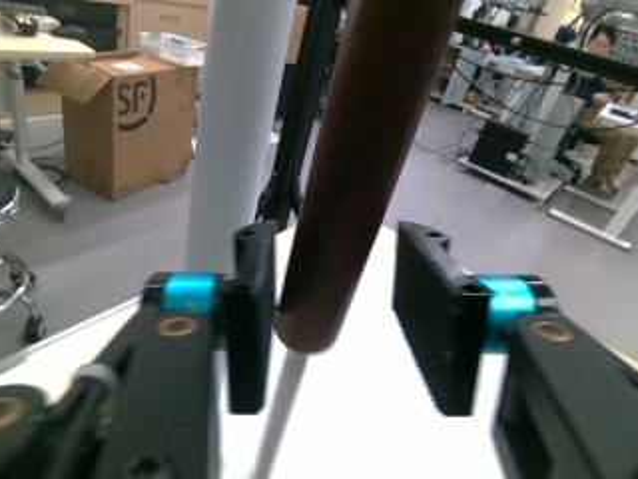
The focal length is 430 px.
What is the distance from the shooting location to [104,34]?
7.924 ft

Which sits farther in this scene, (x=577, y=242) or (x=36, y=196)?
(x=577, y=242)

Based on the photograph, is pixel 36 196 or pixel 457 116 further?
pixel 457 116

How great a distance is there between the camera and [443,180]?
3.32 meters

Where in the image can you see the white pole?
(236, 120)

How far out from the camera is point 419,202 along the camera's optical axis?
9.317ft

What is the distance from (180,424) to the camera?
0.05 metres

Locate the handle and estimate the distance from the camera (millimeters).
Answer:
[369,150], 82 millimeters

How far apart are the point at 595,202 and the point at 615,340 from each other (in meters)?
2.21

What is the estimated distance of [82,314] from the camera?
1.29 m

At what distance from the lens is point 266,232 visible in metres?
0.10

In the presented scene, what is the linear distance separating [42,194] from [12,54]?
2.016ft

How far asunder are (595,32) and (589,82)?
1.685ft

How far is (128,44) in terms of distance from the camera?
8.422 ft

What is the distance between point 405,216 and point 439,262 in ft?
8.38

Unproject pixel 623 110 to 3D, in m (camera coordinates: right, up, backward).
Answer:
(2.152, 0.913, -3.171)

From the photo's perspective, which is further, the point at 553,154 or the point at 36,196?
the point at 553,154

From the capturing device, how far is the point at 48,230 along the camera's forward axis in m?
1.58

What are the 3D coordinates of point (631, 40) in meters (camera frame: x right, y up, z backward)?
(2.501, 1.595, -3.596)
